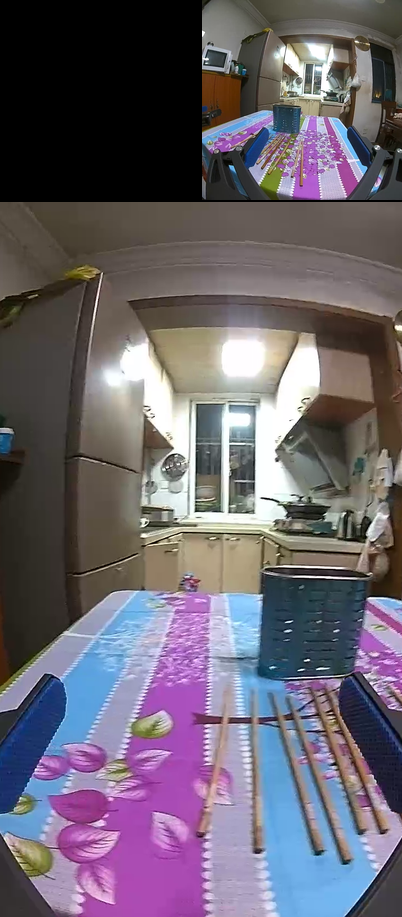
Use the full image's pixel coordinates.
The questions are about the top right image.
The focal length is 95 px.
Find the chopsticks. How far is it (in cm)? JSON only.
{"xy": [282, 154], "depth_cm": 27.9}
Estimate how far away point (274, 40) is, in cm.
111.4
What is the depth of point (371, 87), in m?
1.474
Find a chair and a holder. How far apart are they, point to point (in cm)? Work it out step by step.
Chair: at (387, 111), depth ≈ 140.6 cm
Holder: at (286, 119), depth ≈ 46.0 cm
Gap in the image plane ≈ 173.3 cm
Depth gap = 140.6 − 46.0 = 94.6 cm
Straight-line distance = √(gap in the image plane² + depth gap²) = √(173.3² + 94.6²) = 197.4 cm
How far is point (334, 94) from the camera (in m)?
2.451
